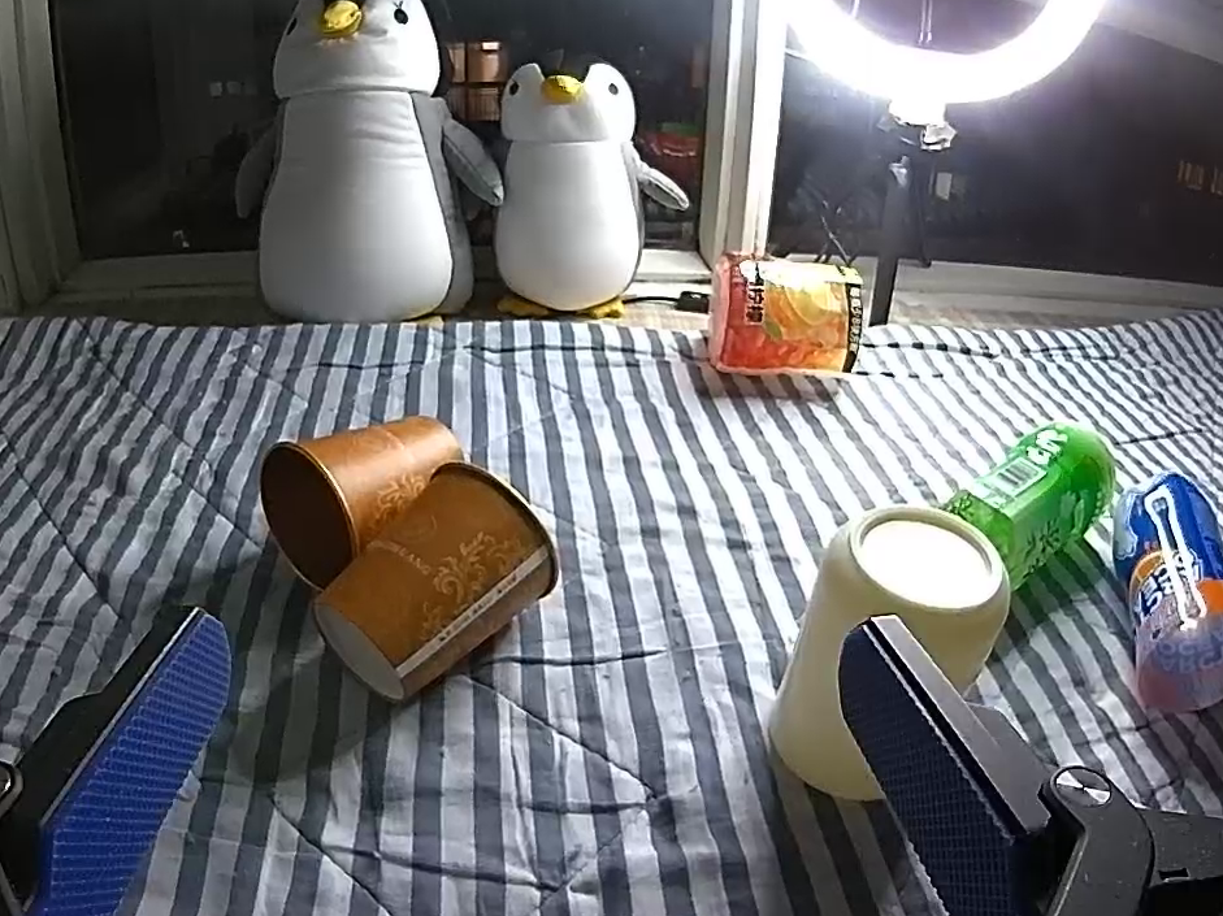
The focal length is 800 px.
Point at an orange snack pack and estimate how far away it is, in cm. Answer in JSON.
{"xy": [780, 317], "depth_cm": 51.2}
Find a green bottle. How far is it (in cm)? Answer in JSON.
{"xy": [1054, 476], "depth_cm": 34.8}
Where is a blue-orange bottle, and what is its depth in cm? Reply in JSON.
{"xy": [1192, 623], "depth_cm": 25.2}
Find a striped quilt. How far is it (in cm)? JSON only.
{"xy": [549, 893], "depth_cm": 23.3}
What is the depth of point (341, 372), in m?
0.550
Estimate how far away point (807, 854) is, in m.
0.241
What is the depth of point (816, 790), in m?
0.266
